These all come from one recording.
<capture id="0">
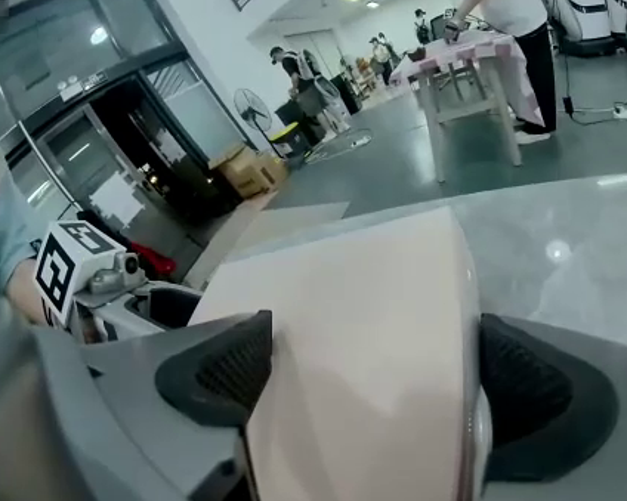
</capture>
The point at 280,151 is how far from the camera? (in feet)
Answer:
11.1
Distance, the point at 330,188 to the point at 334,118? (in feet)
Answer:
5.8
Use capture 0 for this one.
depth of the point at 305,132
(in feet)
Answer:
11.6
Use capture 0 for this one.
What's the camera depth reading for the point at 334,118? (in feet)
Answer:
10.3
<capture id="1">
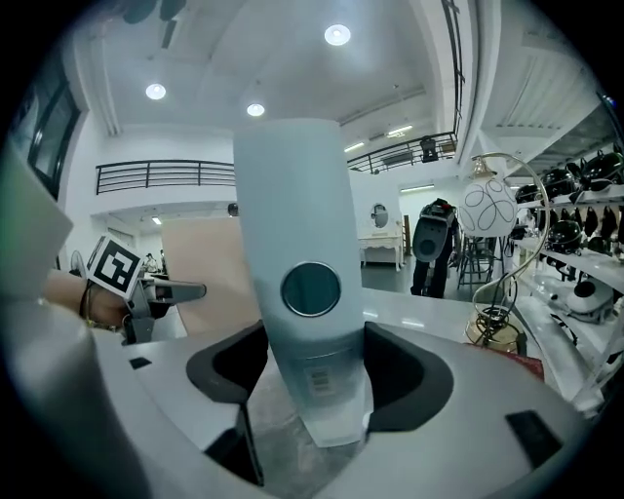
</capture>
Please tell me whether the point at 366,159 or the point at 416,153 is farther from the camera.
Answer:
point at 366,159
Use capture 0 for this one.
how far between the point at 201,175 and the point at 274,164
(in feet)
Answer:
3.8
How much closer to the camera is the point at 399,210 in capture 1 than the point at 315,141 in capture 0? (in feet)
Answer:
1.7
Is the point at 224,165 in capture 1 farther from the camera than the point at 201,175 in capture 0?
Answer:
Yes.
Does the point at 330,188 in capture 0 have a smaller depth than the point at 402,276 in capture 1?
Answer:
Yes.
